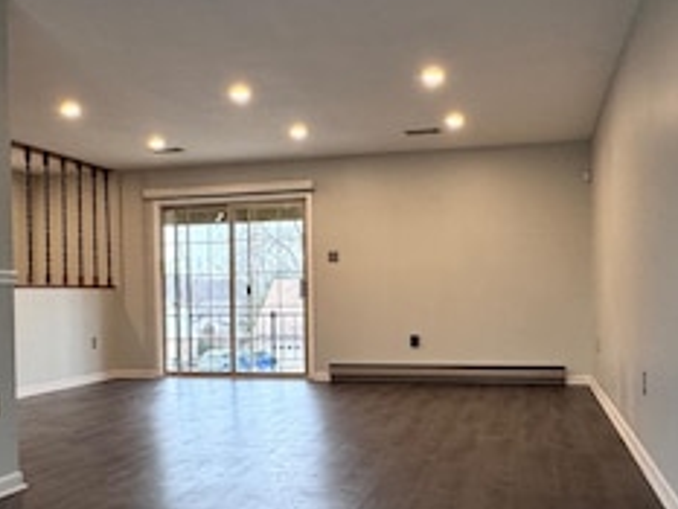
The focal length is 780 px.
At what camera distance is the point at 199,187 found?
7.86 meters

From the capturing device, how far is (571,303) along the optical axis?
6977 millimetres

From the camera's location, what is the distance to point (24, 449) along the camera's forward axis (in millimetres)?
4262

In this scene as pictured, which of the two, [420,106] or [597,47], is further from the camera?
[420,106]

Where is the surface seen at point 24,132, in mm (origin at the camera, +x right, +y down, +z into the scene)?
(-2484, -944, 6252)

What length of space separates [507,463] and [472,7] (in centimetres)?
215

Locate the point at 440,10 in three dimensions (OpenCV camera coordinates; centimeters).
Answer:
(47, -111, 368)

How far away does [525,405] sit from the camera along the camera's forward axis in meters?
5.69

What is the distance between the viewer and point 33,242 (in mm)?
7714

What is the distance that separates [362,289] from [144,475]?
13.5ft

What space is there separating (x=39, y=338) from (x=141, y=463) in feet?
11.7

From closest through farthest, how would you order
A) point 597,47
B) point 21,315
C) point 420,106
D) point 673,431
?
1. point 673,431
2. point 597,47
3. point 420,106
4. point 21,315

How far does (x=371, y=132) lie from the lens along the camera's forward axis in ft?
21.1

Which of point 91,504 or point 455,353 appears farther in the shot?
point 455,353

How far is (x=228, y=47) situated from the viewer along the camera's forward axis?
4.21 meters

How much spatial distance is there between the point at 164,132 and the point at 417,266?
103 inches

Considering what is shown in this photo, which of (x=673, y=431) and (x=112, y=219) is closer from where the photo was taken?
(x=673, y=431)

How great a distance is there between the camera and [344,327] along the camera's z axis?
7.53m

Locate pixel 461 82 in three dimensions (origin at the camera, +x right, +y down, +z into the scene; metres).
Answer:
(0.76, -1.05, 4.93)

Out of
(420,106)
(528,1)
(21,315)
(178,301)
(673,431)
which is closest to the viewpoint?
(673,431)

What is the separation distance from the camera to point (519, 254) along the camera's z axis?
7.10m

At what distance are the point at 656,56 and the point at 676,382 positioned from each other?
1318 mm

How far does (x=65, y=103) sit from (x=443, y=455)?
3.40m
